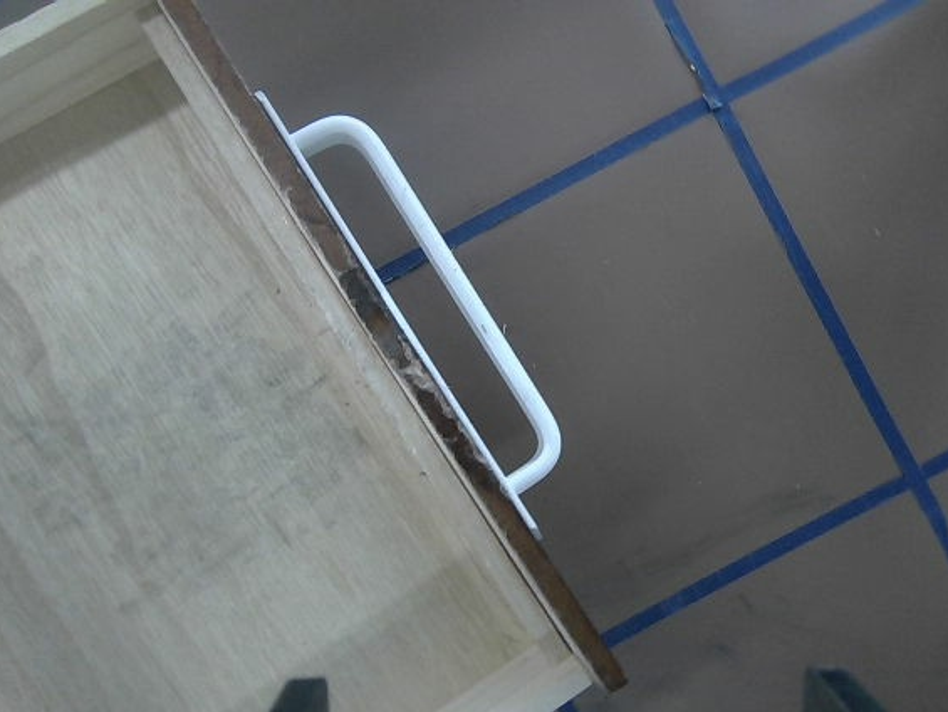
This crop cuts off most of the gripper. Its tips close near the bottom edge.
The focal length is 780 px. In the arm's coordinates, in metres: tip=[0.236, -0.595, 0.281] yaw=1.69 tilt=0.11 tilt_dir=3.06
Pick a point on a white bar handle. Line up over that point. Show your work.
White bar handle: at (338, 130)
Going straight down, the gripper lands at: (534, 573)
Offset right in the picture ≈ -0.069 m
Offset up in the picture ≈ 0.165 m
Picture right, in the arm's axes = (cos(yaw), sin(yaw)) = (cos(1.69), sin(1.69)) = (-0.119, 0.993)
Picture up, in the arm's axes = (-sin(yaw), cos(yaw)) = (-0.993, -0.119)
Move = offset right · picture right + offset up · picture up = -0.069 · (-0.119, 0.993) + 0.165 · (-0.993, -0.119) = (-0.156, -0.088) m
Goal = tip + move = (0.236, -0.595) + (-0.156, -0.088) = (0.080, -0.683) m
Distance to move = √((-0.156)² + (-0.088)²) = 0.179 m
Already lined up (within 0.02 m)? 0.179 ≥ 0.02, so no
